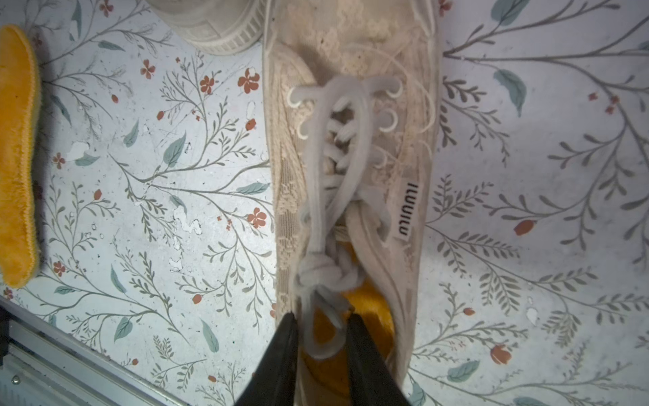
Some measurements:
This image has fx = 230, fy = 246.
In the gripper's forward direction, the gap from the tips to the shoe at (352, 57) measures 6 centimetres.
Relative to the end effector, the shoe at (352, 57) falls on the right.
